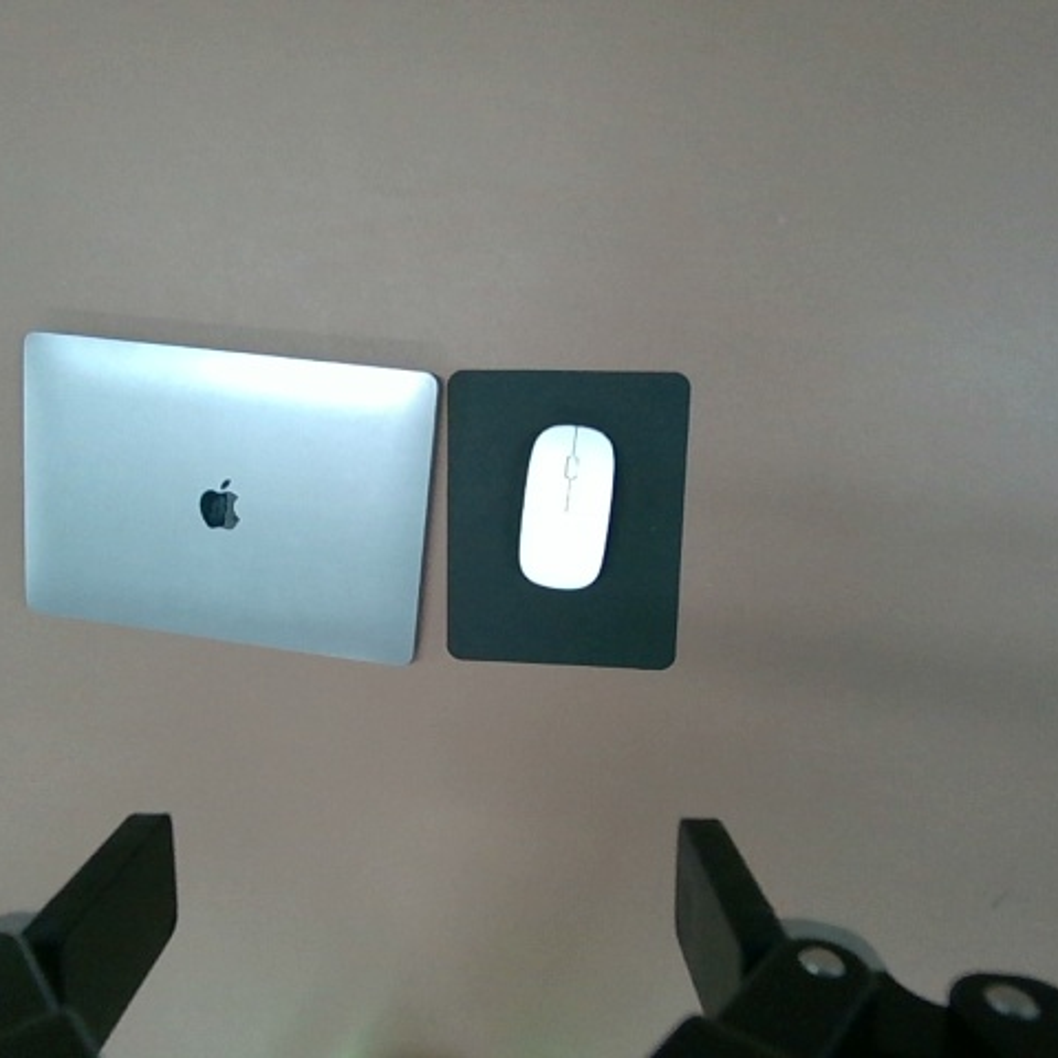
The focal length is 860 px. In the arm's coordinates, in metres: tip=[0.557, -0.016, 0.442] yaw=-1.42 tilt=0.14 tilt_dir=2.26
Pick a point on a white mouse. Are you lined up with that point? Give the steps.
White mouse: pixel (571, 457)
Going straight down, the gripper lands at: (536, 530)
Error right in the picture ≈ 0.024 m
Error up in the picture ≈ 0.049 m
Picture right, in the arm's axes = (cos(yaw), sin(yaw)) = (cos(-1.42), sin(-1.42)) = (0.150, -0.989)
Picture up, in the arm's axes = (-sin(yaw), cos(yaw)) = (0.989, 0.150)
Move = error right · picture right + error up · picture up = 0.024 · (0.150, -0.989) + 0.049 · (0.989, 0.150) = (0.052, -0.016) m
Goal = tip + move = (0.557, -0.016) + (0.052, -0.016) = (0.609, -0.032) m
Distance to move = √(0.052² + (-0.016)²) = 0.054 m
Lined up (within 0.02 m)? 0.054 ≥ 0.02, so no
